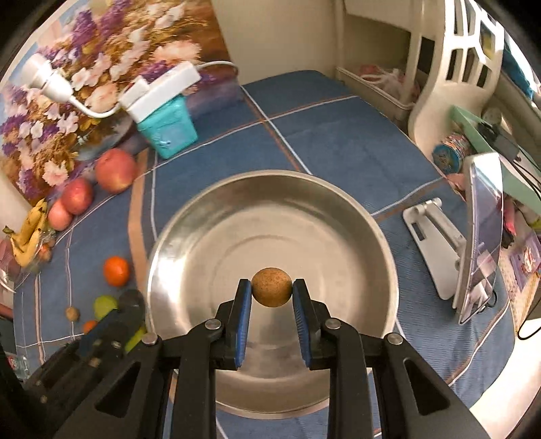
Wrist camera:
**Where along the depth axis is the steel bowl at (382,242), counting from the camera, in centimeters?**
16.1 centimeters.

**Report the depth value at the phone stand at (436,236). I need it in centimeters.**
18.1 centimeters.

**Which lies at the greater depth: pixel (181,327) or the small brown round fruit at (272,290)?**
Pixel (181,327).

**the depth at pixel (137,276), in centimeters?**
22.0 centimeters.

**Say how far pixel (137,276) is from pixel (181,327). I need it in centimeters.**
9.6 centimeters.

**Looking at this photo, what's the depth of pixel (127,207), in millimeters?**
268 millimeters.

